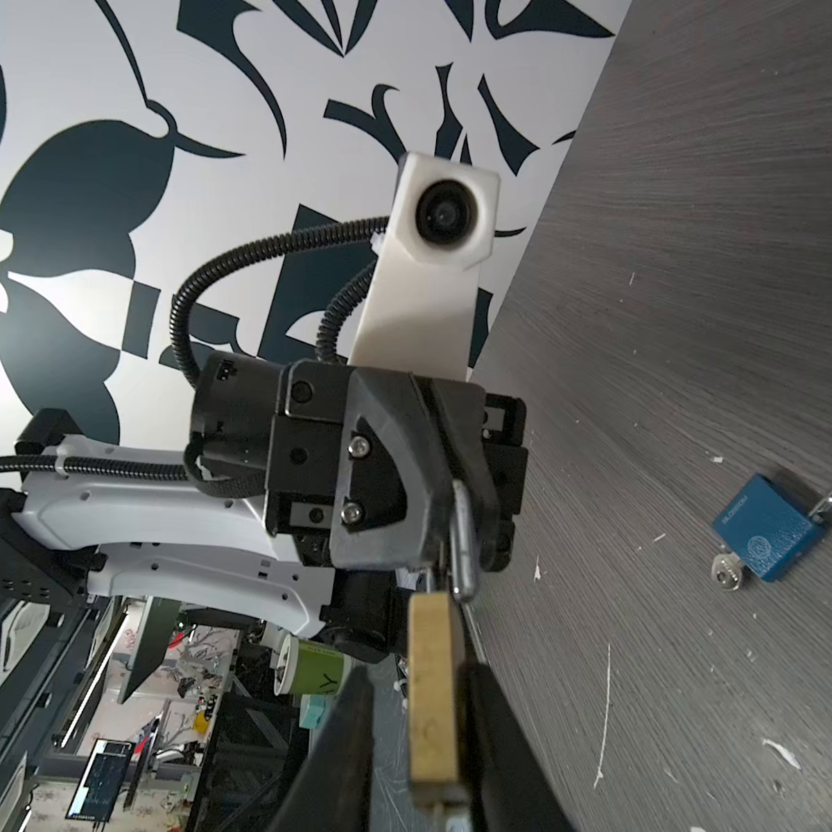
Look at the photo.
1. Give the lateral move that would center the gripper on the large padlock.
right: 16.8 cm
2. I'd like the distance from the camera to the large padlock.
22.3 cm
